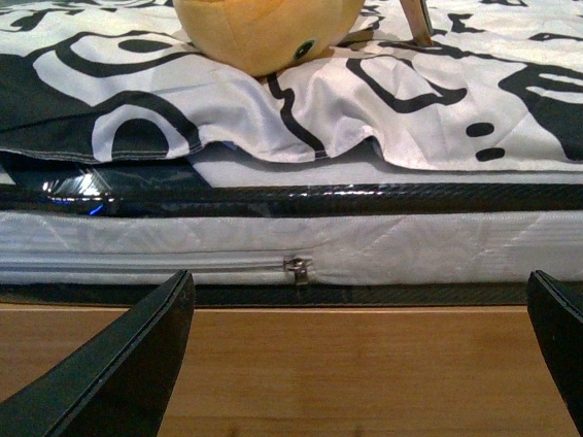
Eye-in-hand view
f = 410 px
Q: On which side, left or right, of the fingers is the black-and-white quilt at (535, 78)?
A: Right, no doubt.
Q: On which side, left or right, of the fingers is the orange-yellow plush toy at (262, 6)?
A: Left, no doubt.
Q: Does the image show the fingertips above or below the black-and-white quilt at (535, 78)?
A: The fingertips appear below the black-and-white quilt at (535, 78) in the image.
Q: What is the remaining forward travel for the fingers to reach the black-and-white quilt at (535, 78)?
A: 7.4 inches from the fingertips.
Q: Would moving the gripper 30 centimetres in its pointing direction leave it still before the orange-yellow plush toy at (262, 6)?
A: nope
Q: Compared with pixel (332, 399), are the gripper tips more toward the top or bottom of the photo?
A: The gripper tips are nearer the top of the photo than pixel (332, 399).
